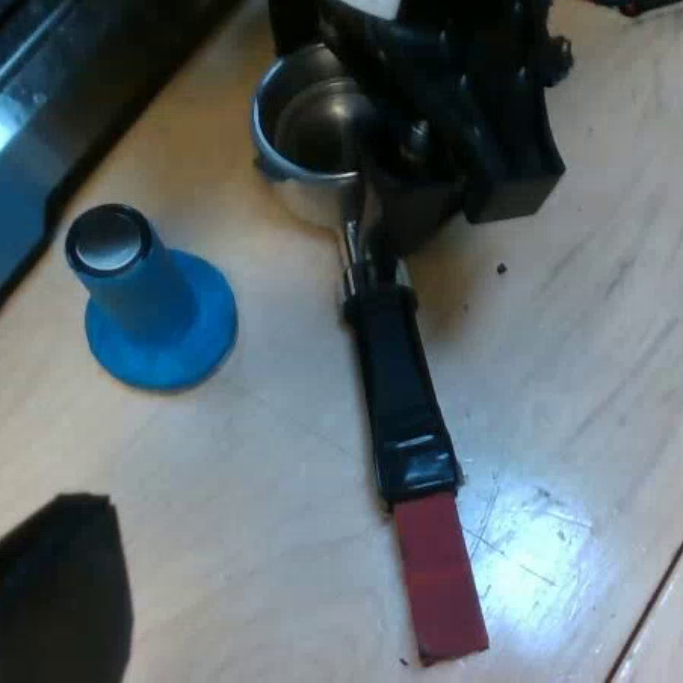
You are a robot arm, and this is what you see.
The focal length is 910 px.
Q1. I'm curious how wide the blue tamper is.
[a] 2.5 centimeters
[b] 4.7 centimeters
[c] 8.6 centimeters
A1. [b]

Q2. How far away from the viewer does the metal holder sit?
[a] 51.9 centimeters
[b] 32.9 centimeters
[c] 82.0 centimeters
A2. [b]

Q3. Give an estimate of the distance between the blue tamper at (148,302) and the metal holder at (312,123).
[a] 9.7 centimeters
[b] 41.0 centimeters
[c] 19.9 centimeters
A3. [a]

